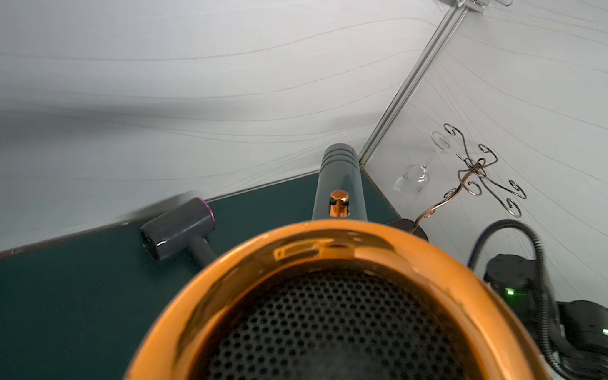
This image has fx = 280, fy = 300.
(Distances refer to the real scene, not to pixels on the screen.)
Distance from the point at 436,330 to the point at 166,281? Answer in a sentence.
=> The estimated distance from the point at 436,330 to the point at 166,281 is 57.3 cm.
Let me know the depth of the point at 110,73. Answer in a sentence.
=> Seen from the camera, the point at 110,73 lies at a depth of 36.4 cm.
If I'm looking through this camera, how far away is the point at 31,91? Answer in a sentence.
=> The range from the camera to the point at 31,91 is 33.5 cm.
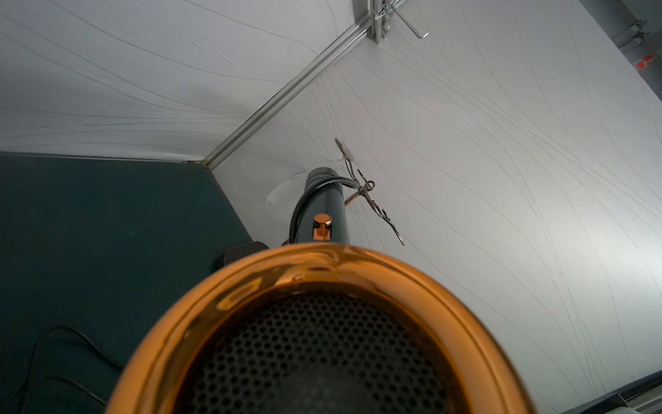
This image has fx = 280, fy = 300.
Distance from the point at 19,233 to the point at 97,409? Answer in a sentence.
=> The estimated distance from the point at 19,233 to the point at 97,409 is 20.3 cm.
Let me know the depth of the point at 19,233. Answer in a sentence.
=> Seen from the camera, the point at 19,233 lies at a depth of 30.3 cm.
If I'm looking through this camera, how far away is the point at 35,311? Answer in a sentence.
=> The range from the camera to the point at 35,311 is 28.4 cm.
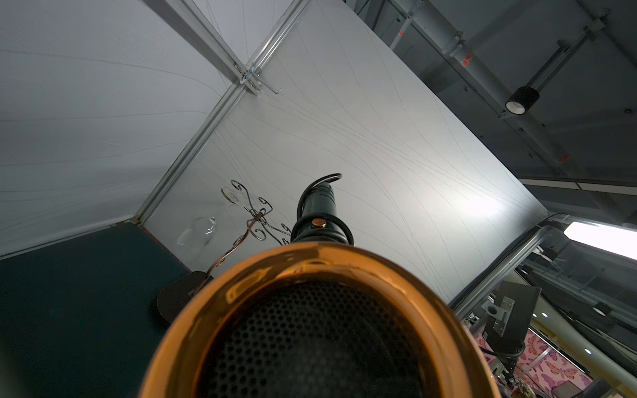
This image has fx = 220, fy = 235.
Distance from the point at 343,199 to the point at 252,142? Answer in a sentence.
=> The estimated distance from the point at 343,199 to the point at 252,142 is 35.4 cm.
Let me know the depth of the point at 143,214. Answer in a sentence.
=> Seen from the camera, the point at 143,214 lies at a depth of 75.8 cm.
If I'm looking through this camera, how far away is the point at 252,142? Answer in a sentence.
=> The range from the camera to the point at 252,142 is 74.7 cm.
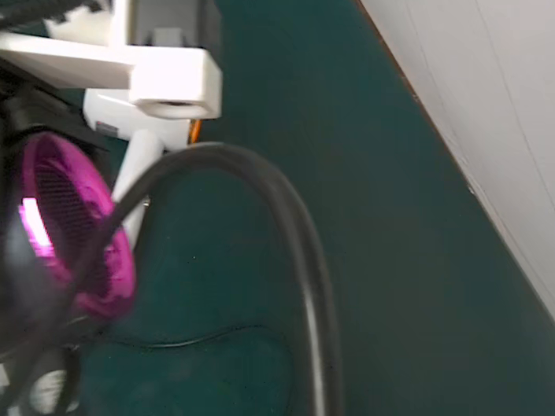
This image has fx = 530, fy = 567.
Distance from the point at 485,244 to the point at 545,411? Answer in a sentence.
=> The estimated distance from the point at 485,244 to the point at 545,411 is 18.2 cm.
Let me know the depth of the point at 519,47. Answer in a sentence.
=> Seen from the camera, the point at 519,47 lies at a depth of 55.9 cm.
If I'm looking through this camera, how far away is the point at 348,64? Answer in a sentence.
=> The range from the camera to the point at 348,64 is 74.3 cm.
